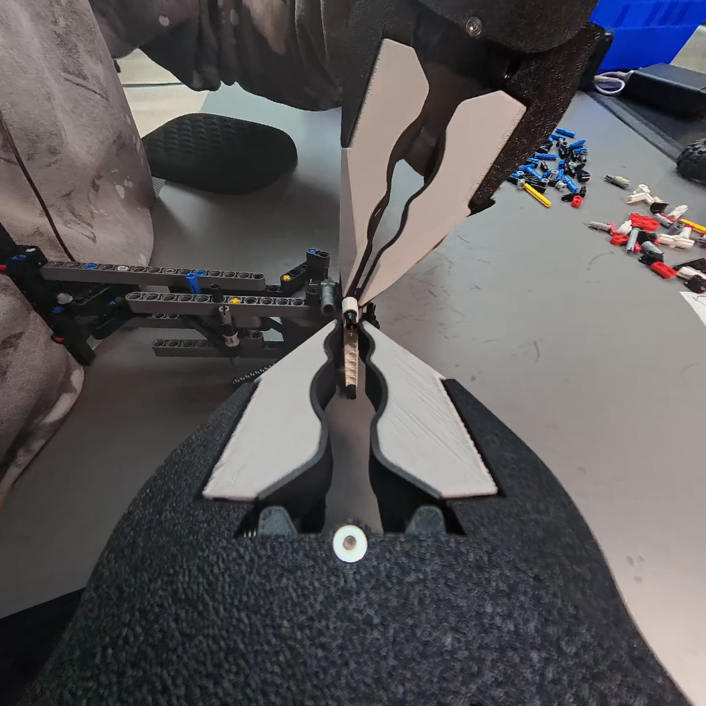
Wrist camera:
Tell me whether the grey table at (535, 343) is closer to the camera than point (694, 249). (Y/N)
Y

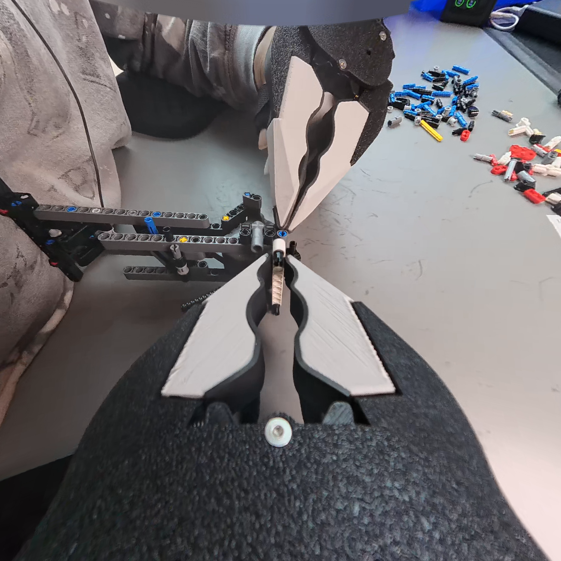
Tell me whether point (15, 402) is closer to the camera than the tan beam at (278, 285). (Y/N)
N

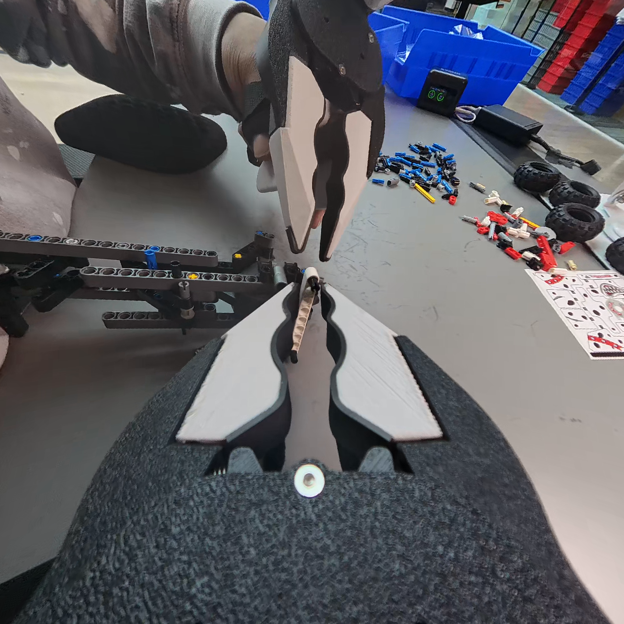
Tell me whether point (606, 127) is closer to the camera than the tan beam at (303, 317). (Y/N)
N

